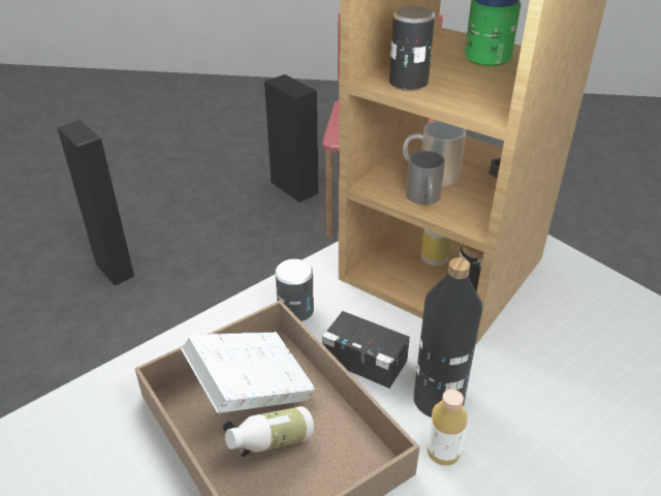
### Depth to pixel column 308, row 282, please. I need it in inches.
51.0in

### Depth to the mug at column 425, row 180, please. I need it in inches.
48.2in

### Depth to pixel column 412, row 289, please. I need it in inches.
55.1in

